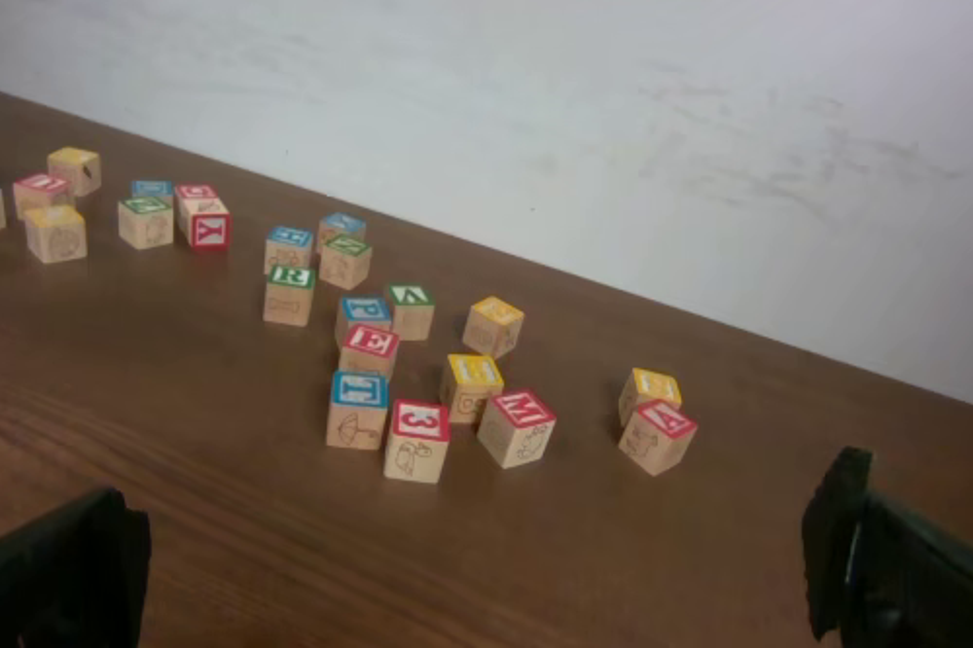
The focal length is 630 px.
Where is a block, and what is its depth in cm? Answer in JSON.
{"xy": [419, 436], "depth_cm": 32.8}
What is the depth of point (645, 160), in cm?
56.6
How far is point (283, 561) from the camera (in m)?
0.28
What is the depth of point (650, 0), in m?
0.52
